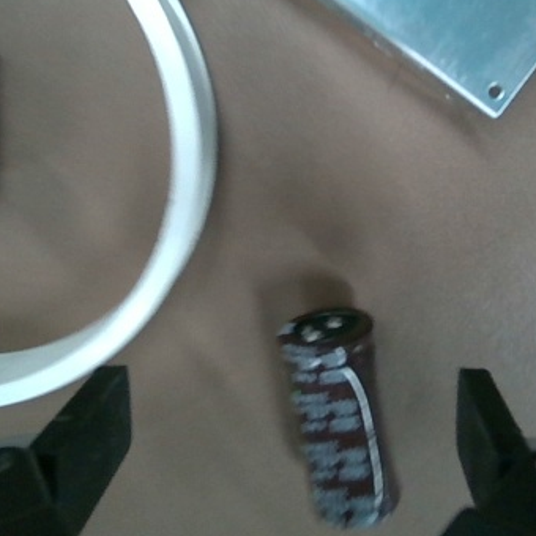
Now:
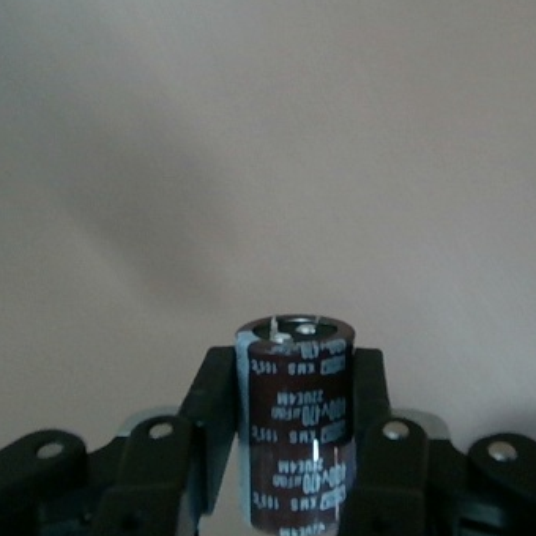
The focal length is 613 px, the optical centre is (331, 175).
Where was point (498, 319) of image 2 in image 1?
out of view
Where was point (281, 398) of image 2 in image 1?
moved
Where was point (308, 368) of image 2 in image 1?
moved
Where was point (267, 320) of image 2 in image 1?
moved
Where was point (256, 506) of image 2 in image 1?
moved
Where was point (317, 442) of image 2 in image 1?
moved
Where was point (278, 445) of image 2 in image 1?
moved
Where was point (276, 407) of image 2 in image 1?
moved
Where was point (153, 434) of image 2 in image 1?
on the gripper
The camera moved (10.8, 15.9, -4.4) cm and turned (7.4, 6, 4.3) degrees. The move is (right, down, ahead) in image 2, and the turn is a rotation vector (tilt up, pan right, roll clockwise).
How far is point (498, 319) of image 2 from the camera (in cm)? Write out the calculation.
In image 1: out of view, so can't triangulate
Depth by eye ≈ 26.8 cm
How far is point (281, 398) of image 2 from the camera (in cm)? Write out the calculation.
In image 1: it moved, so can't triangulate
Depth by eye ≈ 14.0 cm
